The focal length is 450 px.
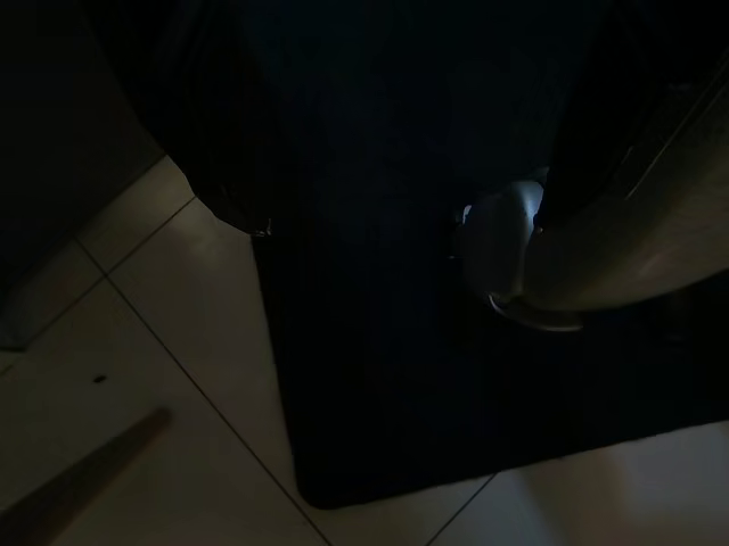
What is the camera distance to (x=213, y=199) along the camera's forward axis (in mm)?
90

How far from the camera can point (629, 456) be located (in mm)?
576

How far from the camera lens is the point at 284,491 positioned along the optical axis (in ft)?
1.990

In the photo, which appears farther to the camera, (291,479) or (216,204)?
(291,479)

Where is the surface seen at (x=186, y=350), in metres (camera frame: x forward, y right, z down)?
(0.654, -0.260, 0.102)

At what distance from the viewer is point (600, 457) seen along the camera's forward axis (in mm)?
574

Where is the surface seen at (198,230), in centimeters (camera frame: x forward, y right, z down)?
(68.8, -25.4, -7.7)

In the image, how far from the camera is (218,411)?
24.86 inches

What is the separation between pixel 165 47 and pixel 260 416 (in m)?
0.616

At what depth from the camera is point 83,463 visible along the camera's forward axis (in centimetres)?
48.1

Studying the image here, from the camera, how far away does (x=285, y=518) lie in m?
0.605

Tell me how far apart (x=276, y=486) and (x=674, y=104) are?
0.644 metres

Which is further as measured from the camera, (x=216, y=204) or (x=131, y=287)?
(x=131, y=287)

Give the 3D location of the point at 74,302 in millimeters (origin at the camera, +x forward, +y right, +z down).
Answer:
(692, -449, 33)

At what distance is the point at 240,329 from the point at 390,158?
33.2 centimetres

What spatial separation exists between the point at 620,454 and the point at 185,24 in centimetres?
67.6

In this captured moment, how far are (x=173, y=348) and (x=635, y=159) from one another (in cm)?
67.4

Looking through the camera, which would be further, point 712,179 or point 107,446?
point 107,446

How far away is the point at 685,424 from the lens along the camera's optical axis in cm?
58.5

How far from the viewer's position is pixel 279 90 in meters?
0.700

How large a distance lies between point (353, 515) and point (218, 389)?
0.252 meters
